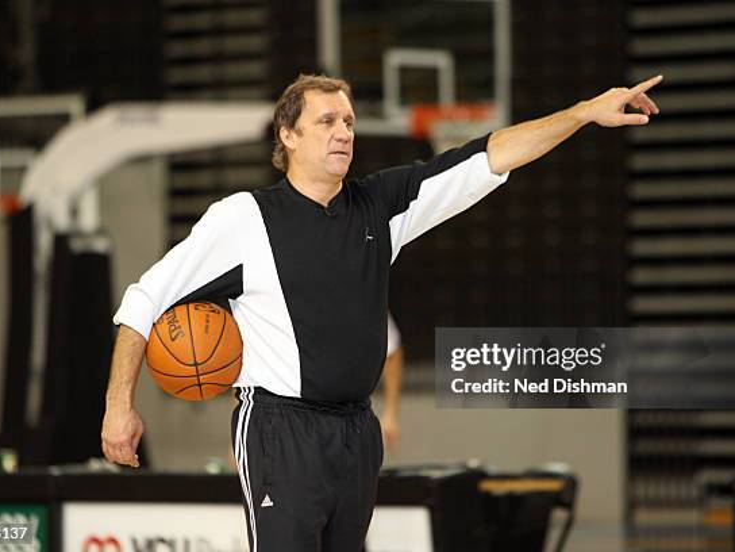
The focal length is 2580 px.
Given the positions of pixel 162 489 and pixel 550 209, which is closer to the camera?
pixel 162 489

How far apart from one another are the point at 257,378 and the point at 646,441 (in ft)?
45.8

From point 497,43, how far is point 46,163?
17.4ft

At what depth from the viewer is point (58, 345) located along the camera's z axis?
15.6m

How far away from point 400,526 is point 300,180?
11.6 ft

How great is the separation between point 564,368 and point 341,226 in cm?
143

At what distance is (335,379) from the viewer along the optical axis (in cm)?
659

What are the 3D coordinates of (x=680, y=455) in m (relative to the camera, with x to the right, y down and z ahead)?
(2.48, 1.42, 20.43)

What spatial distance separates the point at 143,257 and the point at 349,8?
281 centimetres

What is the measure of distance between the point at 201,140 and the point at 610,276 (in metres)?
5.18

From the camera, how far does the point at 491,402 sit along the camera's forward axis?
26.6 ft

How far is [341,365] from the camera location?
21.7 ft

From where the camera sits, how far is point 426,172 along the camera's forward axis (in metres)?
7.17

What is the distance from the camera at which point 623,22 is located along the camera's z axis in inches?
820

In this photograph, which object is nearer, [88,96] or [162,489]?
[162,489]

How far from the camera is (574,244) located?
68.9 ft

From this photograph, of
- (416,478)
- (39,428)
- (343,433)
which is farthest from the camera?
(39,428)

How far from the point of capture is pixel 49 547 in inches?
418

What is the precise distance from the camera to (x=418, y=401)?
848 inches

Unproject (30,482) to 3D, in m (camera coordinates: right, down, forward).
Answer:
(-1.41, 0.86, 10.79)

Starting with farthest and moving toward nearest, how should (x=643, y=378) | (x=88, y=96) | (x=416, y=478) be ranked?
(x=88, y=96)
(x=416, y=478)
(x=643, y=378)

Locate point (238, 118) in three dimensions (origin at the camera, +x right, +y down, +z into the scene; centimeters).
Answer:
(-82, -100, 1645)

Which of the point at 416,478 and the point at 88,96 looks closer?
the point at 416,478
